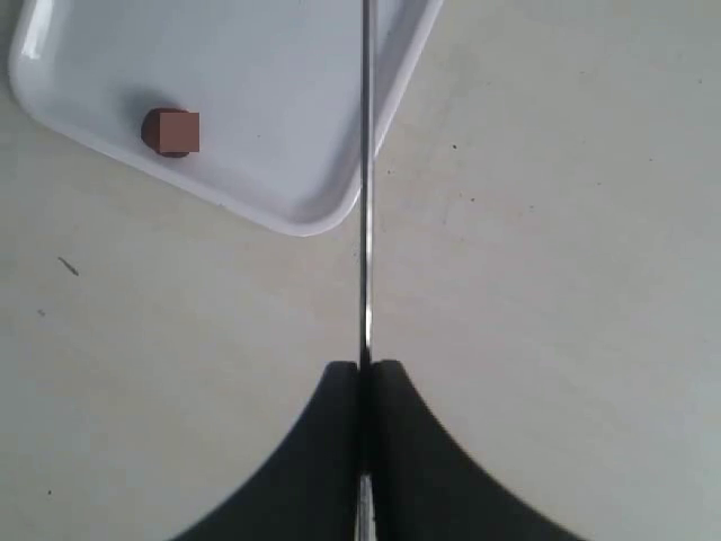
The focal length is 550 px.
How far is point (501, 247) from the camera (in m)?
0.273
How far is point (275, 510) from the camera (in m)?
0.067
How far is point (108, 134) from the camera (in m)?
0.290
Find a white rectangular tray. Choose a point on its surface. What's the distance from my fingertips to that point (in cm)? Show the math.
Where the fingertips would meet: pixel (365, 404), depth ≈ 12.0 cm
White rectangular tray: pixel (266, 68), depth ≈ 27.6 cm
Forward = object depth - fingertip depth = 27.6 - 12.0 = 15.6 cm
Right of the fingertips ≈ -4.7 cm
Down from the fingertips ≈ -12.3 cm
Total distance = sqrt(forward^2 + right^2 + down^2) = sqrt(15.6^2 + (-4.7)^2 + (-12.3)^2) = 20.4 cm
